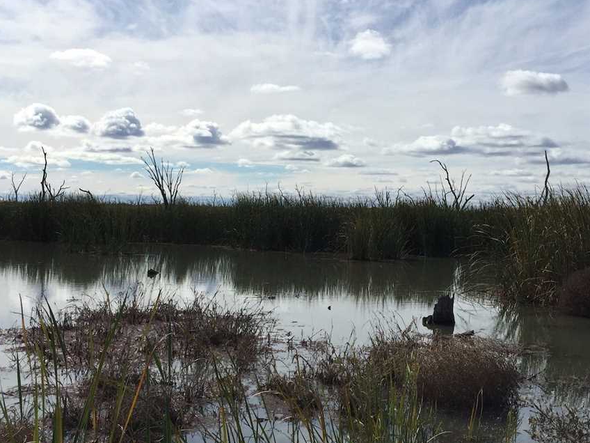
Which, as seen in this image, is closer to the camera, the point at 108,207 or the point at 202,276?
the point at 202,276

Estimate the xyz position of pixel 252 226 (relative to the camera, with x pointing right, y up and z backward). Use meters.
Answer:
(-1.02, -0.13, -15.44)

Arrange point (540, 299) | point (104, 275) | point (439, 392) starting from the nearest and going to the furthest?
point (439, 392), point (540, 299), point (104, 275)

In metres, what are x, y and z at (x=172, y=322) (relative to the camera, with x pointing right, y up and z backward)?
(-1.10, -0.91, -5.72)

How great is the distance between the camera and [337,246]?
14.9 metres

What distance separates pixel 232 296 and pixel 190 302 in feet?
3.48

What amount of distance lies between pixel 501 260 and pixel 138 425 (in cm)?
680

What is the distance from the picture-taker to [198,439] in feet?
11.9

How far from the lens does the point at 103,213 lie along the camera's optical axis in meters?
15.2

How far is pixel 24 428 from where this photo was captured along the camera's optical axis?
10.3ft

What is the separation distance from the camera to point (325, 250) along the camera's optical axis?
49.4 feet

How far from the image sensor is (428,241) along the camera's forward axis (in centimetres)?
1476

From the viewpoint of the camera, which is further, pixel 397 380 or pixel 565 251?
pixel 565 251

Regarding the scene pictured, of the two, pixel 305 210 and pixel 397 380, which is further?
pixel 305 210

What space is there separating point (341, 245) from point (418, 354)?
1049cm

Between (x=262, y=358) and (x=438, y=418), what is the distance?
1.74 metres

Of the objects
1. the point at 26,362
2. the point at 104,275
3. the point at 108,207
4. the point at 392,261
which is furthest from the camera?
the point at 108,207

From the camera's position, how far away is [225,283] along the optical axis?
9.73 m

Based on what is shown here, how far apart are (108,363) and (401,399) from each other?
7.78ft

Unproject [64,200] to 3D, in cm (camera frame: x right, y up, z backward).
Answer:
(-626, 58, -1721)

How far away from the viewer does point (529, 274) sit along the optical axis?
27.4 feet

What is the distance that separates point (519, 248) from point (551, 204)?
730mm

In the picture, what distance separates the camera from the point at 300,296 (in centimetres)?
874
